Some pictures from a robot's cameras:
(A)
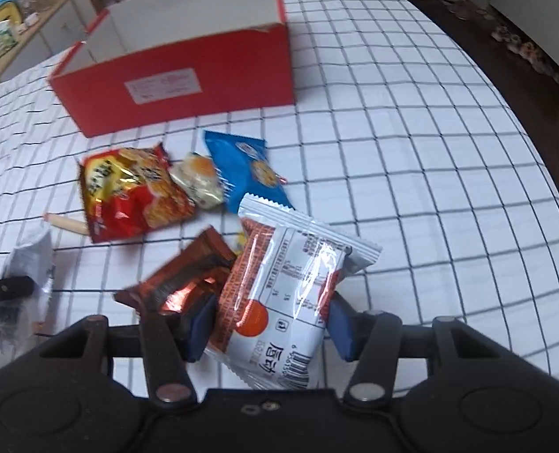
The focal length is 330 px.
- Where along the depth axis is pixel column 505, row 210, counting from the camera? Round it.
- About 10 inches
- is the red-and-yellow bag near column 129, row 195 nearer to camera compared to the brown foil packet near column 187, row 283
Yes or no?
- No
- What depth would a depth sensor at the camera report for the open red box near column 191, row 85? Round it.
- About 13 inches
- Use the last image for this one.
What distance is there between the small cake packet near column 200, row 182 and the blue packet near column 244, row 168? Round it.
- About 2 inches
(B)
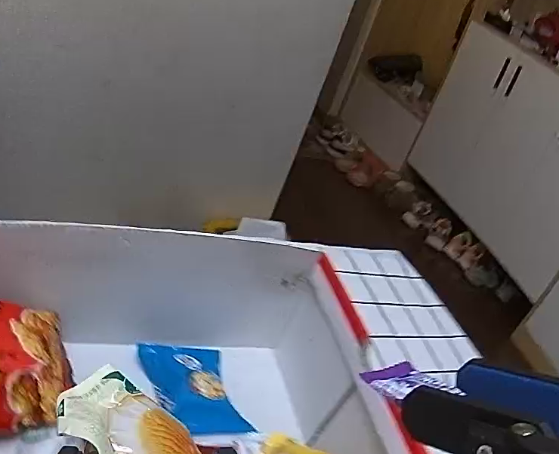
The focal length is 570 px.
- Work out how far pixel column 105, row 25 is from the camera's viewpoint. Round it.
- About 41 inches
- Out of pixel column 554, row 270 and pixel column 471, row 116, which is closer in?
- Pixel column 554, row 270
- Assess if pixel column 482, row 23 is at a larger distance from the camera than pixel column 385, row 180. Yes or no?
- No
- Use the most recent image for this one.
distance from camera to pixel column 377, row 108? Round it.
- About 118 inches
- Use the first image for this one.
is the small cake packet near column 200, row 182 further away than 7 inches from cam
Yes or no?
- Yes
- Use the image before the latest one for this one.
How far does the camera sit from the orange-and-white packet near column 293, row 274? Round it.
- About 5 inches
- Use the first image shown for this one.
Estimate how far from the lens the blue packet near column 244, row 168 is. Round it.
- About 10 inches
